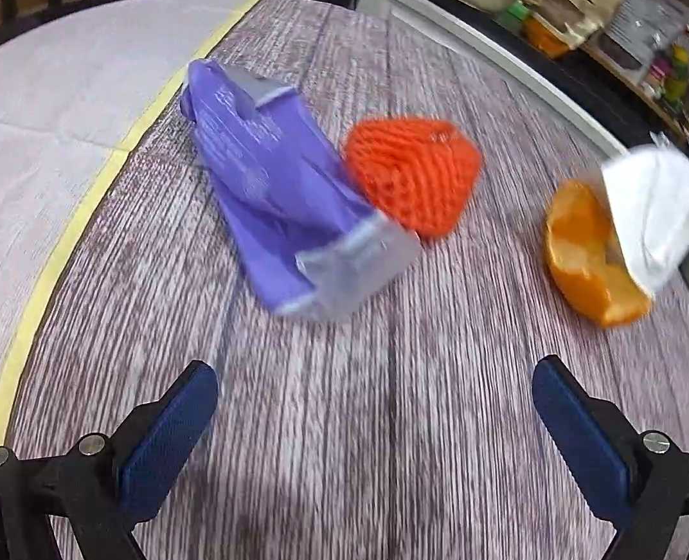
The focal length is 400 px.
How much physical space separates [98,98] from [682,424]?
506 mm

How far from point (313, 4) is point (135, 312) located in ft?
1.432

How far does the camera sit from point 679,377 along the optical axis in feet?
0.799

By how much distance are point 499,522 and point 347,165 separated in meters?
0.201

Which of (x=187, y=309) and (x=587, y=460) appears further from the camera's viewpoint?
(x=187, y=309)

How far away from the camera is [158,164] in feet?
0.663

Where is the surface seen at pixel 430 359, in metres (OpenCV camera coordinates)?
(0.042, 0.040, 0.190)

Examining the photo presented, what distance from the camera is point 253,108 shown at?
170 millimetres

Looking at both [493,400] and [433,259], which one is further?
[433,259]

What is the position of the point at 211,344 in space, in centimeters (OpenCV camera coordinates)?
(-5.7, 2.8, 16.1)

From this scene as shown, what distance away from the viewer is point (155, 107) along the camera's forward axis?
22.6 centimetres

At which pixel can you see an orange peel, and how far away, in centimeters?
(586,262), 21.6 centimeters

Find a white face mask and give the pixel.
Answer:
[653,211]

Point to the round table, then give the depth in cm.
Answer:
[374, 461], 15.4 cm

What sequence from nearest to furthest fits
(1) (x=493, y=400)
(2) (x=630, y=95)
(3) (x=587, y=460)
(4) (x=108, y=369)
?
(3) (x=587, y=460) → (4) (x=108, y=369) → (1) (x=493, y=400) → (2) (x=630, y=95)

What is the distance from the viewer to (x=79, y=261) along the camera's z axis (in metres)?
0.158

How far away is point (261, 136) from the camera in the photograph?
15.6 centimetres

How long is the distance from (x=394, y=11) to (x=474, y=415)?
736mm

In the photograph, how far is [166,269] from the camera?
17.2 cm

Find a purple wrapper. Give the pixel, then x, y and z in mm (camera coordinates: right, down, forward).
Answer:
[284,191], at (-24, -34, 151)

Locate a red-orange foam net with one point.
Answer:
(412, 179)

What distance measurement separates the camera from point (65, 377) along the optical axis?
0.426 feet
